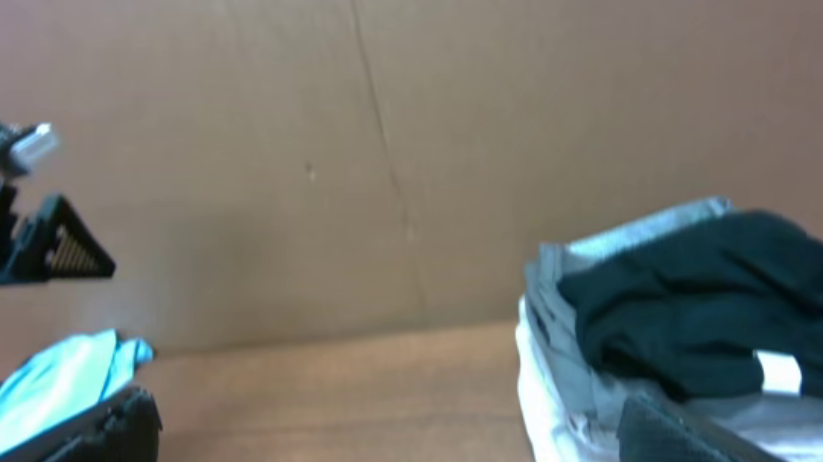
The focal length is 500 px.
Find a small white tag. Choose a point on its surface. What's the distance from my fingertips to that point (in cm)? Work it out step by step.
Where the fingertips would meet: pixel (387, 416), depth ~ 9.5 cm
Small white tag: pixel (779, 365), depth ~ 38.7 cm
Ahead = object depth - fingertip depth = 38.7 - 9.5 = 29.2 cm
Right of the fingertips ~ 31.0 cm
Down from the fingertips ~ 6.9 cm
Distance = sqrt(ahead**2 + right**2 + down**2) = sqrt(29.2**2 + 31.0**2 + 6.9**2) = 43.1 cm
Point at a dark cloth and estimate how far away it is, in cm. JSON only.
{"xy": [738, 287], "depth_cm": 45.8}
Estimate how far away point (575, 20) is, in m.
0.517
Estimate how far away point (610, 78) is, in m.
0.537
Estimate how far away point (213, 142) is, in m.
0.615
